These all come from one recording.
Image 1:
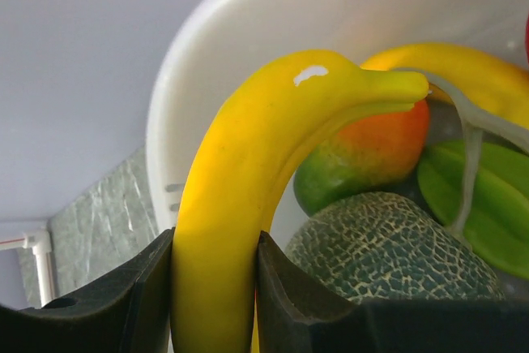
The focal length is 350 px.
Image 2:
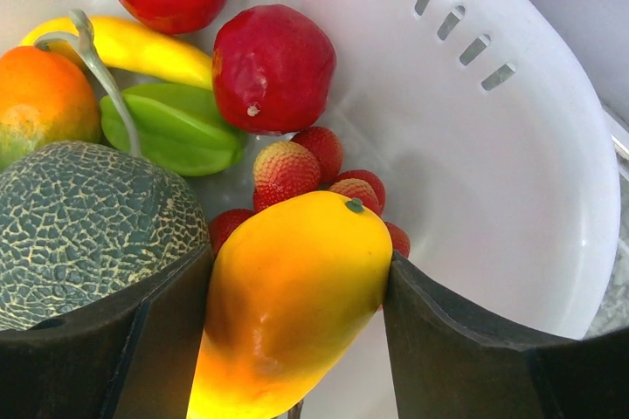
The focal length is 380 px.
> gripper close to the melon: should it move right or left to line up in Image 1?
right
